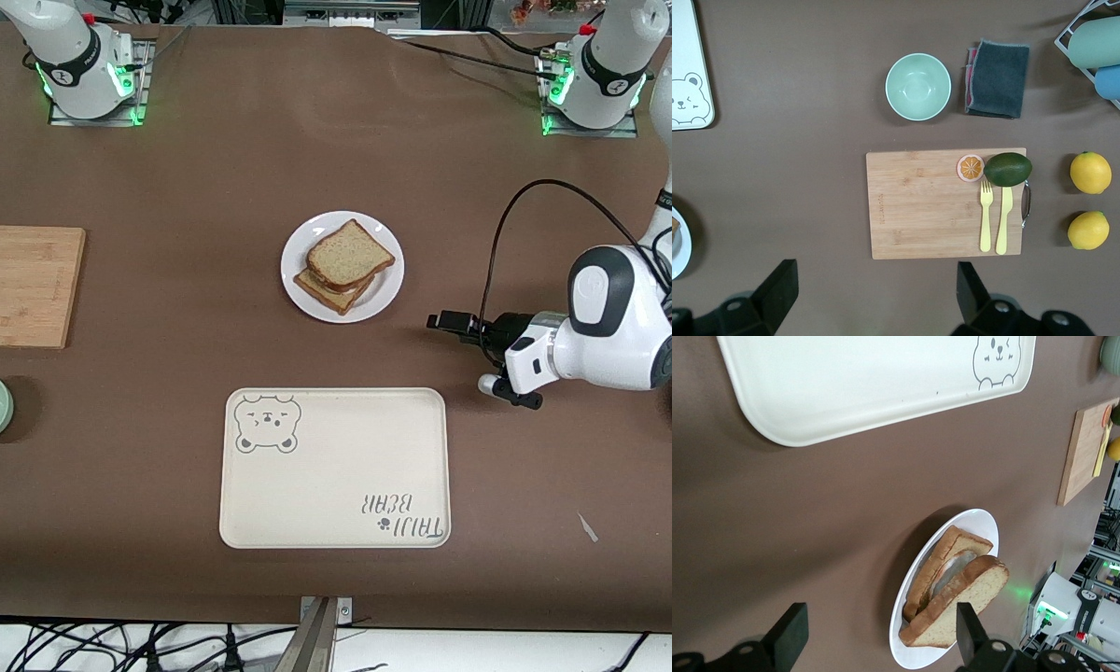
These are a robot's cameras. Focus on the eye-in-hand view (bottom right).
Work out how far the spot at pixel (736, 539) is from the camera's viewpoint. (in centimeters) It's roughly 18.5 centimeters from the lens.
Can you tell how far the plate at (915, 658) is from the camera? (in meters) It's 0.348 meters away.
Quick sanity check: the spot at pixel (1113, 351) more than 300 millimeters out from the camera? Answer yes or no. Yes.
